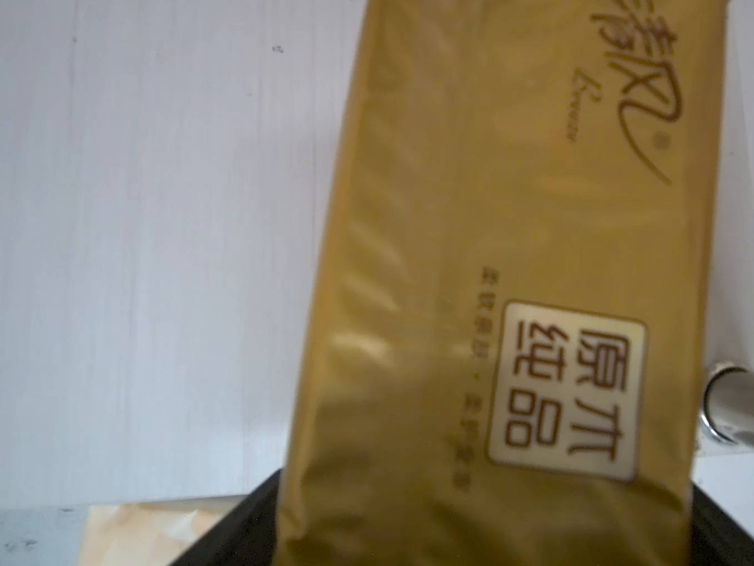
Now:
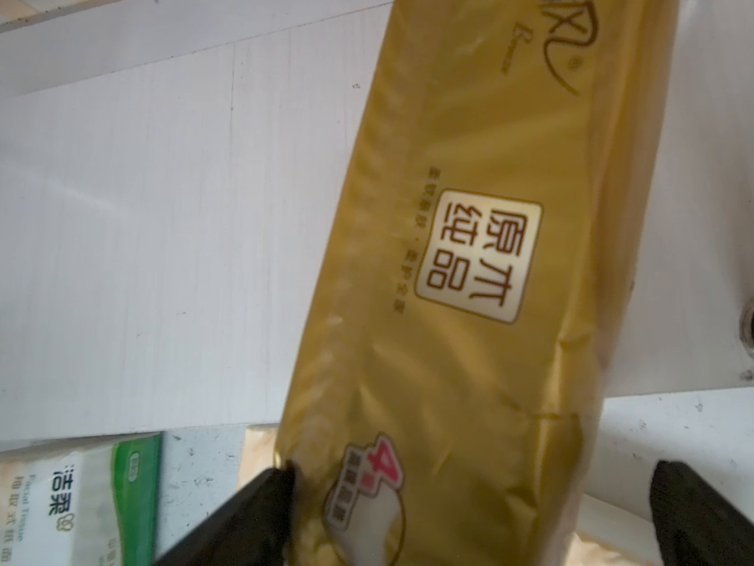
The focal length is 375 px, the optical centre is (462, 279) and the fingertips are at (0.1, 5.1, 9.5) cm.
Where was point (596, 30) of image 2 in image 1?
[680, 103]
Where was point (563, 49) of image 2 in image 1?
[644, 119]
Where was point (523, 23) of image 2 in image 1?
[586, 72]
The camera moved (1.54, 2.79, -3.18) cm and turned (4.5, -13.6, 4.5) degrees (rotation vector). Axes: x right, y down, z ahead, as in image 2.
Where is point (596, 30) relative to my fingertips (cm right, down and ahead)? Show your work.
In image 1: (680, 103)
Lens distortion: small
With the camera's turn undone = (680, 103) rotated by (-4.5, 13.6, -4.5) degrees = (791, 87)
Shift in x = 791 - 596 = 195 px
Pixels from centre = 791 - 462 = 329 px
Depth = (focal length * move right - pixels from centre * move ahead) / shift = (375 * 1.54 - 329 * (-3.18)) / 195 = (577.5 - (-1046.22)) / 195 = 1623.72 / 195 = 8.3 cm
Right of the camera ~ 3.0 cm
Down from the camera ~ -5.2 cm
Offset = (right, down, depth) - fingertips = (3.0, -5.2, 8.3) - (0.1, 5.1, 9.5) = (2.9, -10.3, -1.2) cm
Between the fingers? no
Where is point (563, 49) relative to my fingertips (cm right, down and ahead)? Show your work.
In image 1: (644, 119)
Lens distortion: small
With the camera's turn undone = (644, 119) rotated by (-4.5, 13.6, -4.5) degrees = (747, 112)
Shift in x = 747 - 563 = 184 px
Pixels from centre = 747 - 462 = 285 px
Depth = (focal length * move right - pixels from centre * move ahead) / shift = (375 * 1.54 - 285 * (-3.18)) / 184 = (577.5 - (-906.3)) / 184 = 1483.8 / 184 = 8.1 cm
Right of the camera ~ 2.2 cm
Down from the camera ~ -4.6 cm
Offset = (right, down, depth) - fingertips = (2.2, -4.6, 8.1) - (0.1, 5.1, 9.5) = (2.1, -9.7, -1.4) cm
Between the fingers? no
